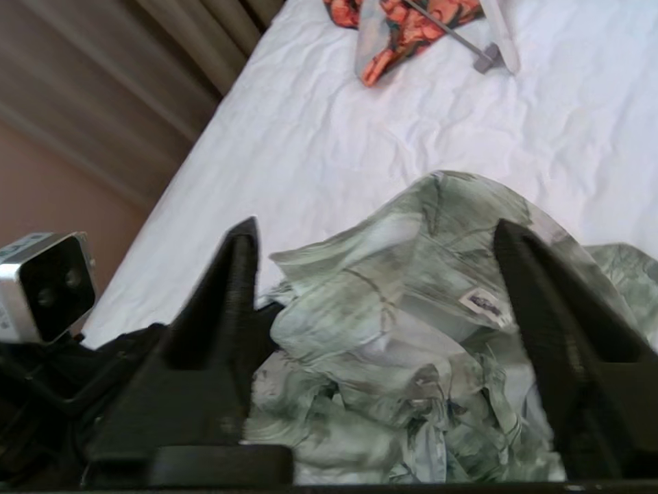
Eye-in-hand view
1. Compare the depth of point (466, 40) and the bed seen at (627, 172); which is closer to the camera?
bed seen at (627, 172)
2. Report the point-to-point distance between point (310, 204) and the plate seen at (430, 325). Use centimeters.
Plate not visible
3. Is distance camera to the orange-and-black garment smaller than 44 cm?
No
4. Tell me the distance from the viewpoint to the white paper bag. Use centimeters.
Not visible
